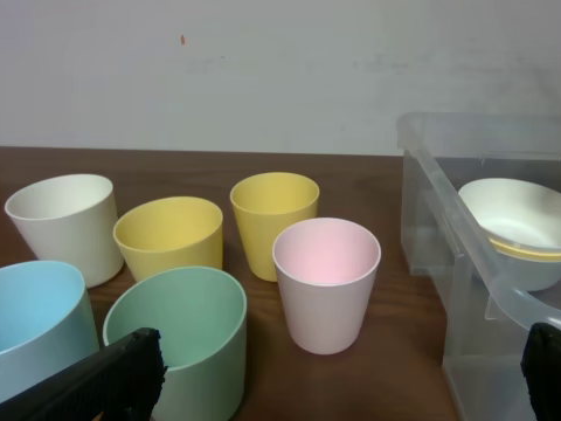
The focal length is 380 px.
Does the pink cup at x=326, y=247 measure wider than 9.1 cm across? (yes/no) No
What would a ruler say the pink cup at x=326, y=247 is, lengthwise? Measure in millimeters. 99 mm
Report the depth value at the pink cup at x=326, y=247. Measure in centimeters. 30.4 cm
